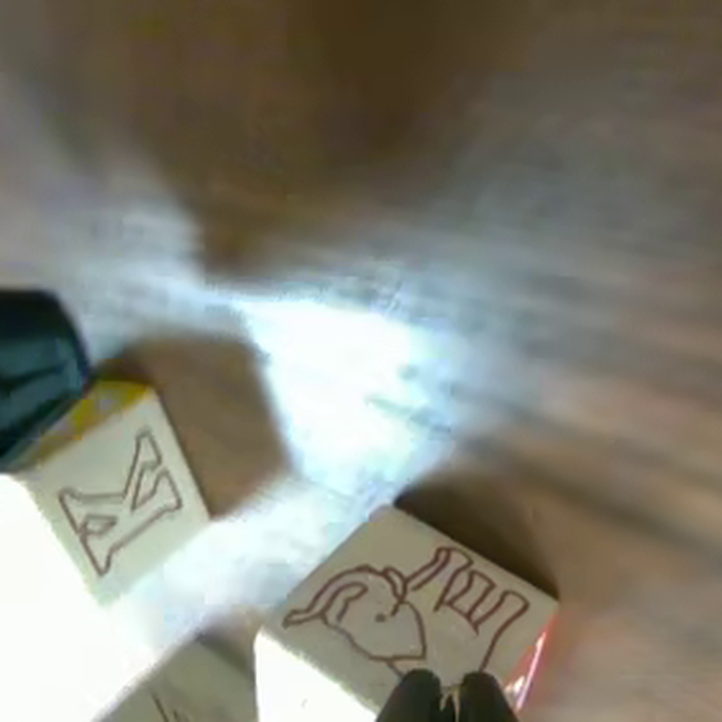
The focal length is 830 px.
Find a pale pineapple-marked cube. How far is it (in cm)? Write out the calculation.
Location: (106, 477)
Edges: (53, 526), (178, 442)
Span in pixels = √((178 - 53)² + (526 - 442)²) = 151 px
True span ≈ 2.6 cm
Depth = focal length × true span / span in pixels = 830 × 2.6 / 151 = 14.3 cm
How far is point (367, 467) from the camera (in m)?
0.126
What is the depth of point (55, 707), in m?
0.294
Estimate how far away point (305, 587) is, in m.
0.115
